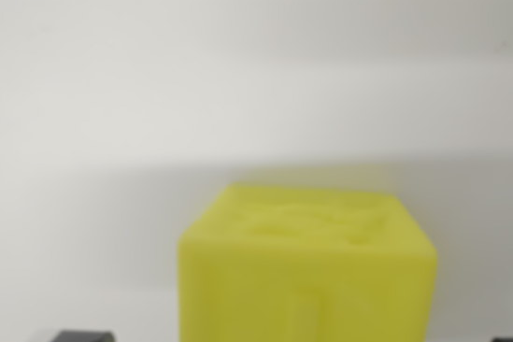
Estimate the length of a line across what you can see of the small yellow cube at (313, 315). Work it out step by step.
Actual span ≈ 5.6 cm
Edge pixels: (180, 315), (427, 315)
Apparent span = 427 − 180 = 247 px
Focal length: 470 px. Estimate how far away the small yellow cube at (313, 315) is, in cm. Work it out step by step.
Distance = focal length × actual span / apparent span = 470 × 5.6 / 247 = 10.7 cm
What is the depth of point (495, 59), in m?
0.14
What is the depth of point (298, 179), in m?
0.15
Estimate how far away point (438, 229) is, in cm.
15.1
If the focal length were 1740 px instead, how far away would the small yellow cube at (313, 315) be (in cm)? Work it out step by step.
Distance = focal length × actual span / apparent span = 1740 × 5.6 / 247 = 39.4 cm
